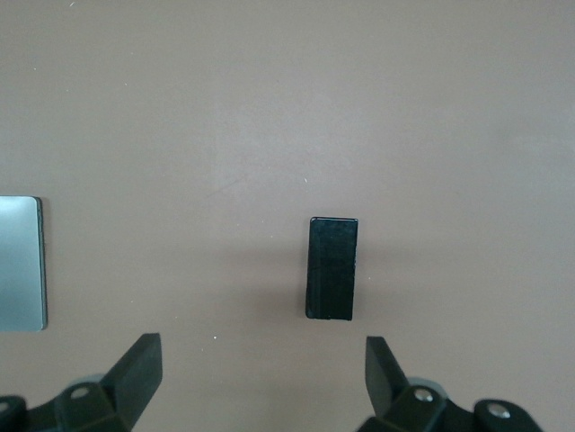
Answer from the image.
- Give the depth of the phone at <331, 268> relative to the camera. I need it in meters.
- 0.528 m
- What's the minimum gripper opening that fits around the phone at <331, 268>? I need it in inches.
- 2.8 in
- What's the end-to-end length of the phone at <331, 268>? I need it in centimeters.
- 15.4 cm
